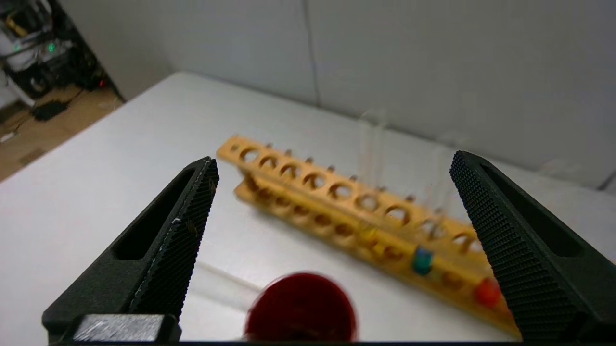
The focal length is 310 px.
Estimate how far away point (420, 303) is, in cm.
30.4
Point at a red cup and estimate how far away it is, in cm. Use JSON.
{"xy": [300, 310], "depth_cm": 26.5}
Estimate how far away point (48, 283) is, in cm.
37.1
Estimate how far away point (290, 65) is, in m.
0.516
